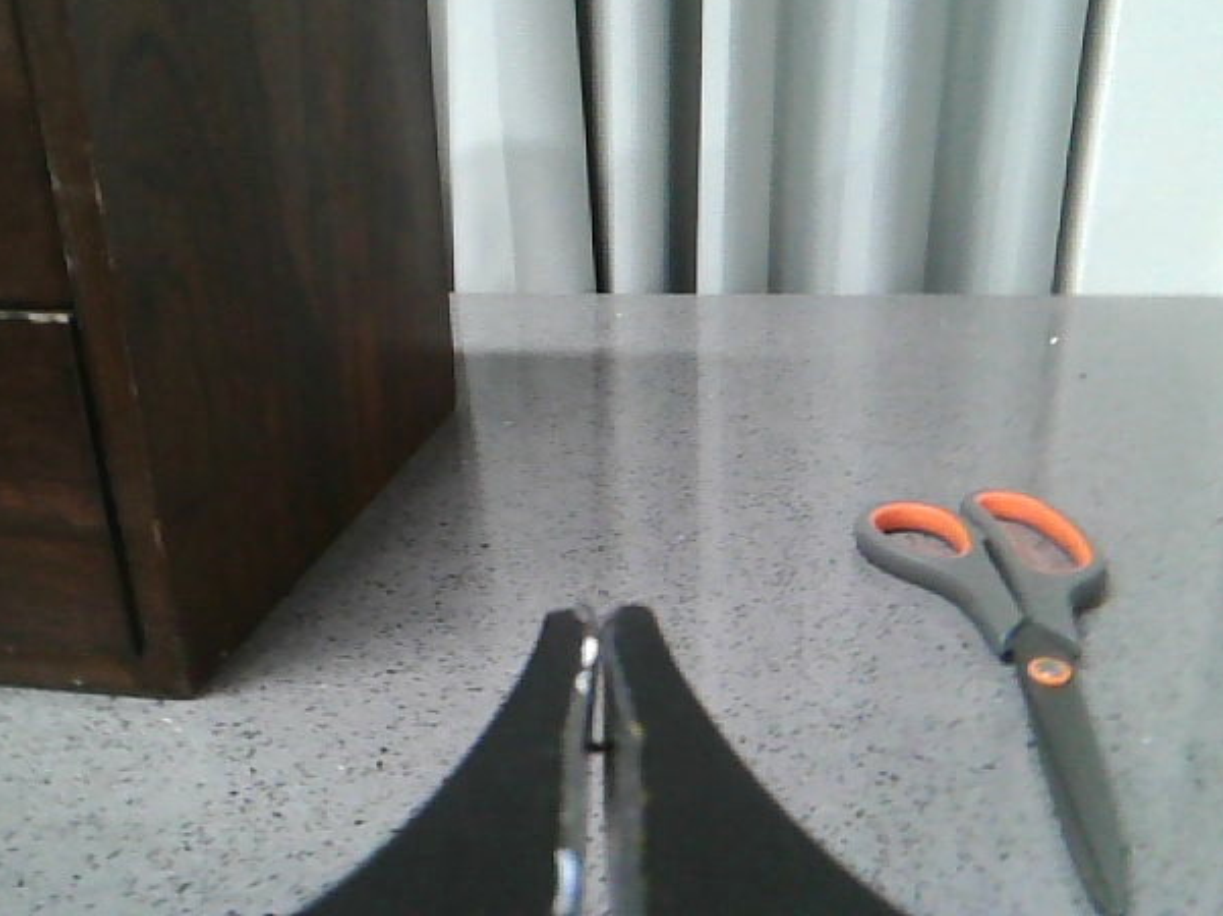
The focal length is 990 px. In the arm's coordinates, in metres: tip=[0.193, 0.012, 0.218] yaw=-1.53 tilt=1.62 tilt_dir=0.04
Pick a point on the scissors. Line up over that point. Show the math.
Scissors: pixel (1016, 642)
Going straight down, the gripper lands: below the image
Gap right in the image ~ 0.112 m
Gap up in the image ~ 0.157 m
Image right, in the arm's axes = (cos(yaw), sin(yaw)) = (cos(-1.53), sin(-1.53)) = (0.041, -0.999)
Image up, in the arm's axes = (-sin(yaw), cos(yaw)) = (0.999, 0.041)
Move = gap right * image right + gap up * image up = 0.112 * (0.041, -0.999) + 0.157 * (0.999, 0.041) = (0.161, -0.105) m
Target = tip + move = (0.193, 0.012) + (0.161, -0.105) = (0.354, -0.093) m
Length of the move = sqrt(0.161**2 + (-0.105)**2) = 0.192 m
Lined up before the move (within 0.02 m)? 0.192 >= 0.02, so no
